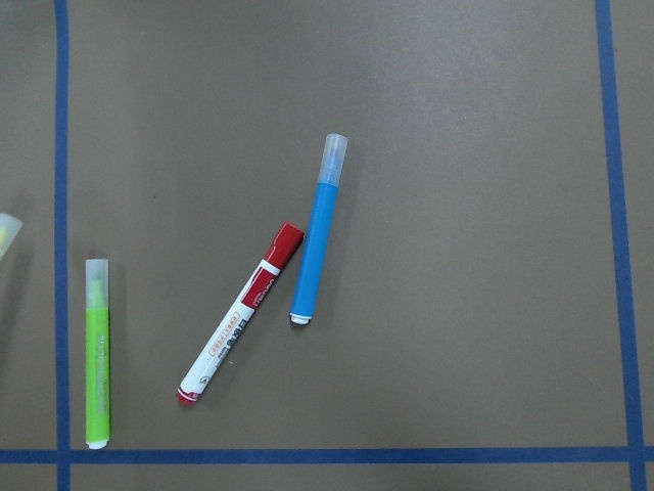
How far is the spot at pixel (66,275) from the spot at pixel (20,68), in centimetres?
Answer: 16.9 centimetres.
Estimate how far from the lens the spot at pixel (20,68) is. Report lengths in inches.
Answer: 14.5 inches.
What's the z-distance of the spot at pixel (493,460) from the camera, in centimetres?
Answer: 31.2 centimetres.
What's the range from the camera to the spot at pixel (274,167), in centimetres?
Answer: 34.3 centimetres.
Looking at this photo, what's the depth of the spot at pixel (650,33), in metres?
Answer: 0.324 metres.
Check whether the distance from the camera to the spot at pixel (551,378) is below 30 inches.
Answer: Yes.
